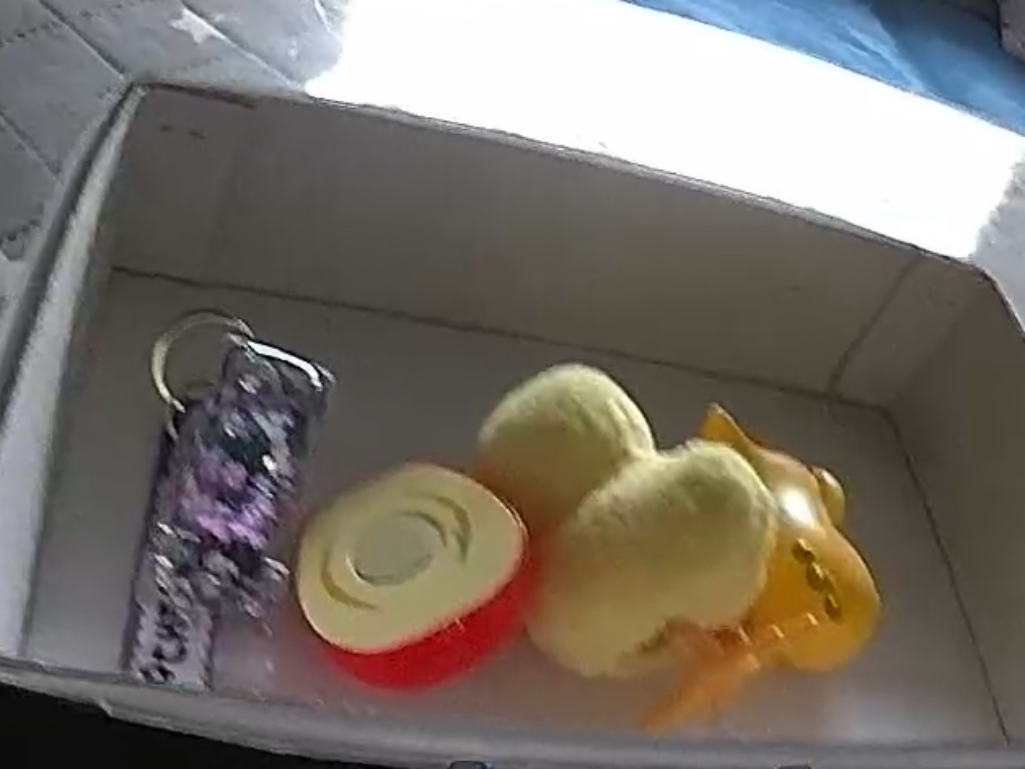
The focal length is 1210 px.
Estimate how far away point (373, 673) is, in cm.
25.4
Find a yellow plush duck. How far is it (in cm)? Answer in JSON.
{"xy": [626, 497], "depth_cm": 27.0}
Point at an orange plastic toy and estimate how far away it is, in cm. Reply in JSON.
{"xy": [813, 579], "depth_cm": 30.0}
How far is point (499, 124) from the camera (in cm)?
46.6
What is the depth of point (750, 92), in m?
0.57
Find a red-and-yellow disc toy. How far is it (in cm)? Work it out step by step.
Pixel: (417, 571)
Opposite edges: (321, 641), (509, 507)
Size in the image = √((509 - 321)² + (641 - 507)²) = 231 px
True size ≈ 5.2 cm
Depth = focal length · true size / size in the image = 1210 · 5.2 / 231 = 27.2 cm
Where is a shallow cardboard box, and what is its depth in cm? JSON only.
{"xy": [39, 367], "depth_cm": 23.5}
